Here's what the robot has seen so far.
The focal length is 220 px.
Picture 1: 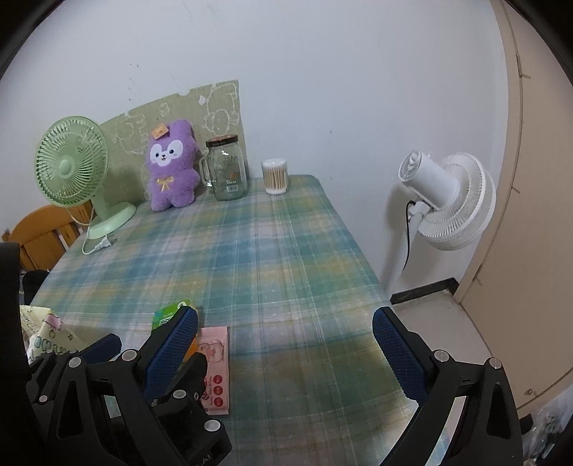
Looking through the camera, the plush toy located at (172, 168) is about 43.5 cm away.
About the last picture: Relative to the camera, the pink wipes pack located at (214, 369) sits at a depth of 16.9 cm.
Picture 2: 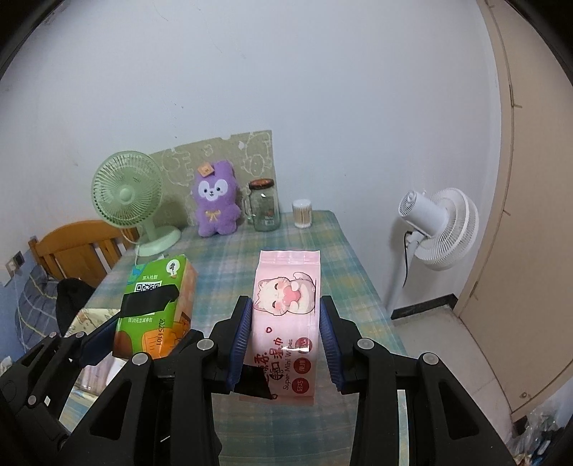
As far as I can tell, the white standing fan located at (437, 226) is 56.7 cm from the camera.
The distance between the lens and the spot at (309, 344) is 10.5 cm.
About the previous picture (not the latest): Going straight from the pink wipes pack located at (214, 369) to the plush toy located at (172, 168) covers 43.9 cm.
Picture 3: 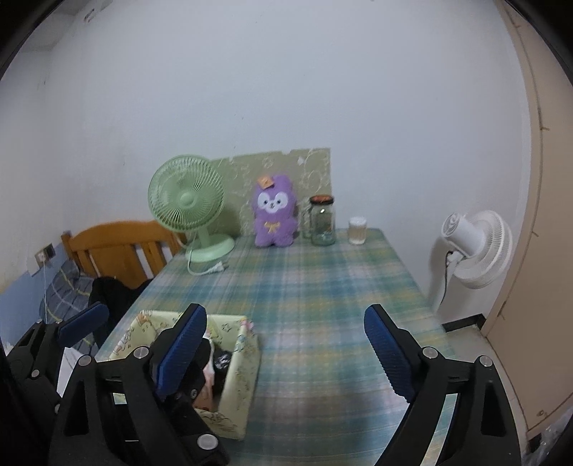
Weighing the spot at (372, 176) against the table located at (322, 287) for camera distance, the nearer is the table located at (322, 287).
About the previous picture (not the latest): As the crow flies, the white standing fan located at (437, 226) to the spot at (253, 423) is 68.9 cm.
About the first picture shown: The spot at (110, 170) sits 48.2 cm from the camera.
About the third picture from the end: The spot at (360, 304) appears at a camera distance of 22.7 cm.
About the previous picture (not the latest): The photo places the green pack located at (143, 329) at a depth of 10.1 cm.
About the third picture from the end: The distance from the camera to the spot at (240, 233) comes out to 36.1 cm.
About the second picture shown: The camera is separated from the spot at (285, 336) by 10.8 cm.
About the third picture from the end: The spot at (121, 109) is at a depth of 38.9 cm.
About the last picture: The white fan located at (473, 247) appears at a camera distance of 53.1 cm.
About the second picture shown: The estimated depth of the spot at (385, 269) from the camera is 89.7 cm.
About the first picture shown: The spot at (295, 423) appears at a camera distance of 13.4 cm.
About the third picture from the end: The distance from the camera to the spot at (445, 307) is 96.5 cm.
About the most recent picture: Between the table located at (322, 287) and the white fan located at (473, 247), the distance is 54.8 cm.
